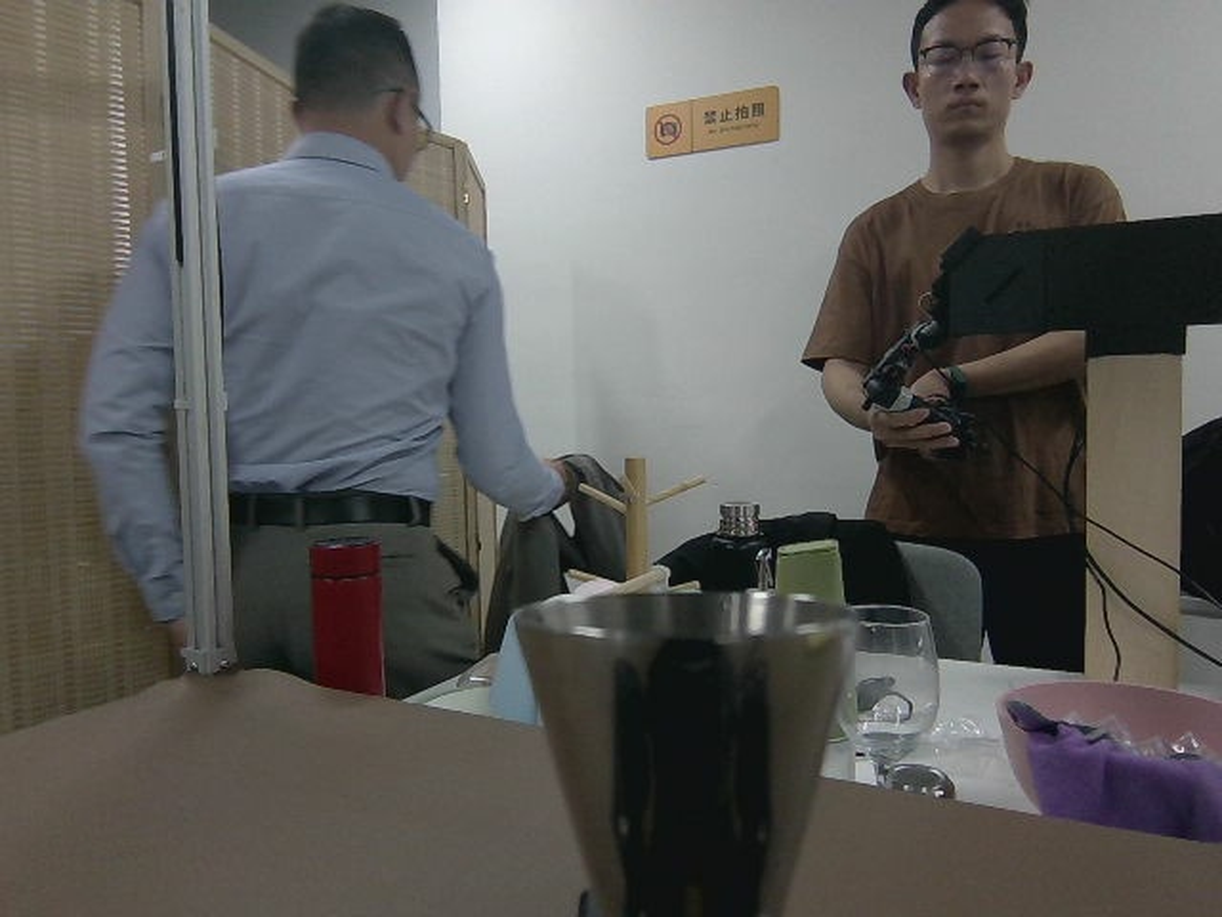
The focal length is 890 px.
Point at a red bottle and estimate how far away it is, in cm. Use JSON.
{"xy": [346, 612], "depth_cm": 80.3}
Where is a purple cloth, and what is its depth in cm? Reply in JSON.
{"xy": [1116, 788], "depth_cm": 60.4}
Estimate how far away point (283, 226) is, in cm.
105.4
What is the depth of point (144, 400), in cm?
104.3
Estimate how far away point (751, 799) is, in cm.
13.8
